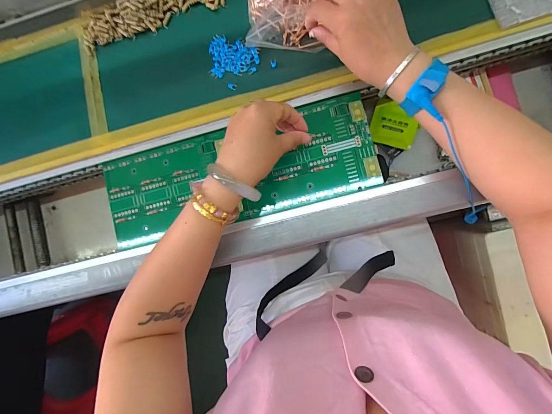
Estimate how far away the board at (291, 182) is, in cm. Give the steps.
Endpoints: (110, 207), (370, 138)
Actual span: about 35.2 cm
Apparent span = sqrt((370 - 110)^2 + (207 - 138)^2) = 269 px
Focal length: about 310 px
Distance = focal length * actual span / apparent span = 310 * 35.2 / 269 = 40.6 cm
